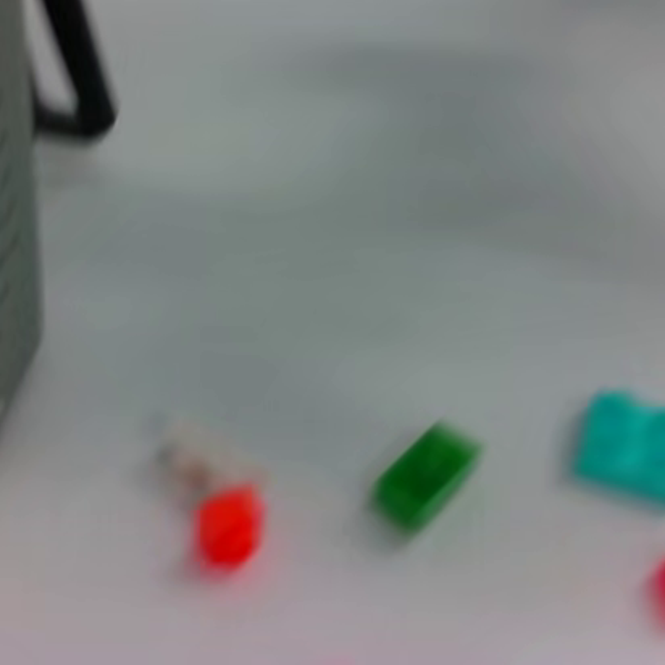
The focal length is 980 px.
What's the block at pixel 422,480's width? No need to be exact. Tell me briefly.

Edge to edge, the block at pixel 422,480 spans 2 centimeters.

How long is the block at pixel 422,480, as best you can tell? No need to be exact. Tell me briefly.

The longest visible dimension of the block at pixel 422,480 is 3 centimeters.

